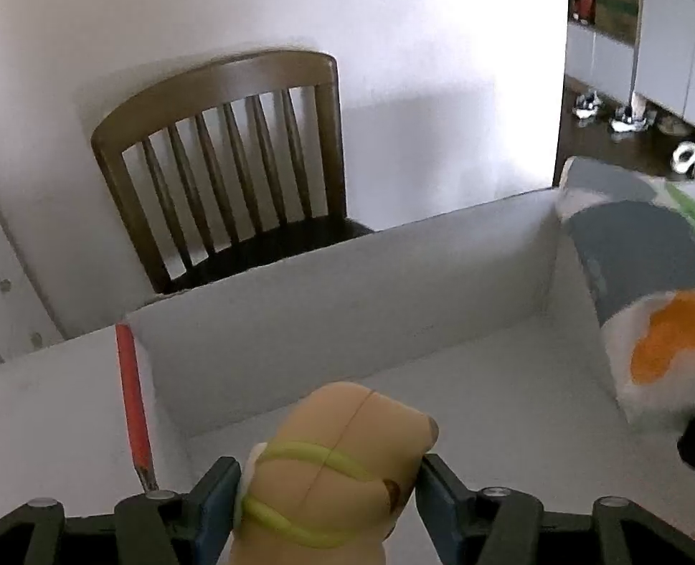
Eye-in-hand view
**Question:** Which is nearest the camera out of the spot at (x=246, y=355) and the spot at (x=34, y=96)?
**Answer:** the spot at (x=246, y=355)

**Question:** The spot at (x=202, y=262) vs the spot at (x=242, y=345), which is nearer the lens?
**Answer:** the spot at (x=242, y=345)

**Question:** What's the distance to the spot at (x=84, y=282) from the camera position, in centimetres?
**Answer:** about 106.3 cm

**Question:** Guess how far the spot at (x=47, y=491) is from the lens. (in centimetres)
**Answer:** about 30.0 cm

